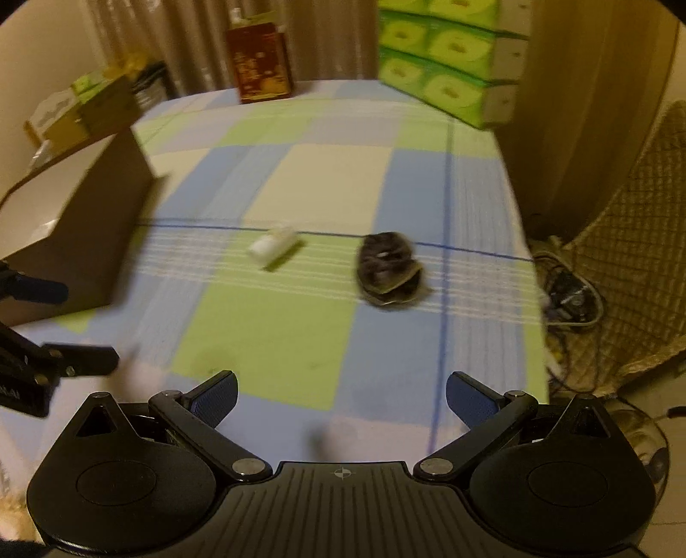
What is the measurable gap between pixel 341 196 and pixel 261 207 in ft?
0.32

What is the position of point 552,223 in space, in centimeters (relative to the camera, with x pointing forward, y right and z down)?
(75.5, 60.3, -21.5)

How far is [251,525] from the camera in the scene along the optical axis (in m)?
0.04

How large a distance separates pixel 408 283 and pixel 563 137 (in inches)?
26.49

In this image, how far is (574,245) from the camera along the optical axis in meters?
0.71

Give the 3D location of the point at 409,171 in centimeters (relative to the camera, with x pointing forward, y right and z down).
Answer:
(38.3, 8.9, -16.3)

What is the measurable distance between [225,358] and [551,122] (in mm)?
797

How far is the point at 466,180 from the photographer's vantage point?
0.36m

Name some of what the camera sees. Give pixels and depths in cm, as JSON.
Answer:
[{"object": "white bottle", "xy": [275, 246], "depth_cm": 30.5}]

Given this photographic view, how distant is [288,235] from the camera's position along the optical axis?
0.31 meters

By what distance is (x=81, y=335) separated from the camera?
0.29 m

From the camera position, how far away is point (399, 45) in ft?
1.48

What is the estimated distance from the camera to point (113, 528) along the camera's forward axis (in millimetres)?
33

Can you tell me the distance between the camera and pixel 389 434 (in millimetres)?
215

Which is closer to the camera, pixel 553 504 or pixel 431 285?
pixel 553 504

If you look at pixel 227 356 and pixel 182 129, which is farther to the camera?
pixel 182 129

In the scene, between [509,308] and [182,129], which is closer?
[509,308]

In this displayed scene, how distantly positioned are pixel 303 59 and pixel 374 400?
1702 mm
